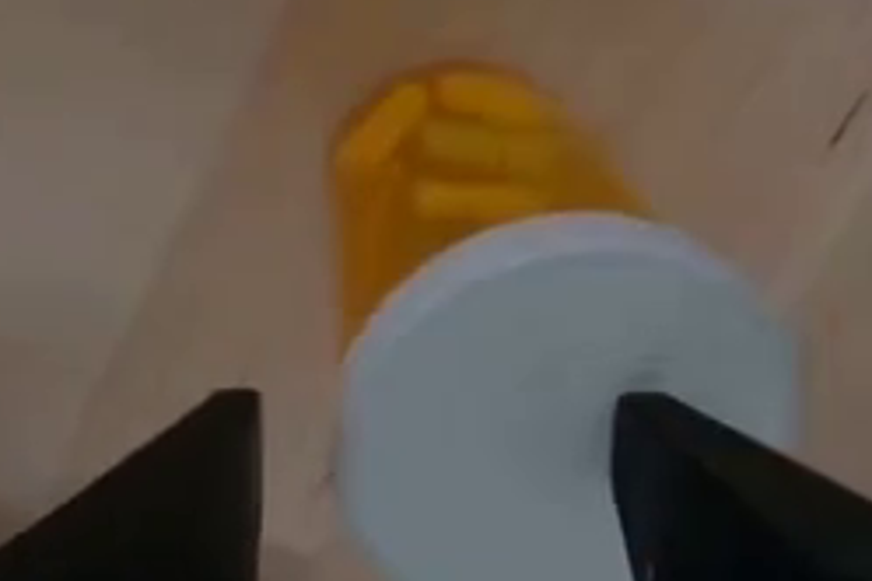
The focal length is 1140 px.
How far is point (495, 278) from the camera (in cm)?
9.6
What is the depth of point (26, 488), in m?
0.179
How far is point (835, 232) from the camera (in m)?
0.167
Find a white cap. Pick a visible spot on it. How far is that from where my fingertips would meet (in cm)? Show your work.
Where the fingertips would meet: at (455, 446), depth ≈ 11.0 cm
White cap: at (579, 309), depth ≈ 9.7 cm
Forward = object depth - fingertip depth = 9.7 - 11.0 = -1.3 cm
Right of the fingertips ≈ 0.9 cm
Down from the fingertips ≈ -1.4 cm
Distance = √(forward² + right² + down²) = √((-1.3)² + 0.9² + (-1.4)²) = 2.1 cm
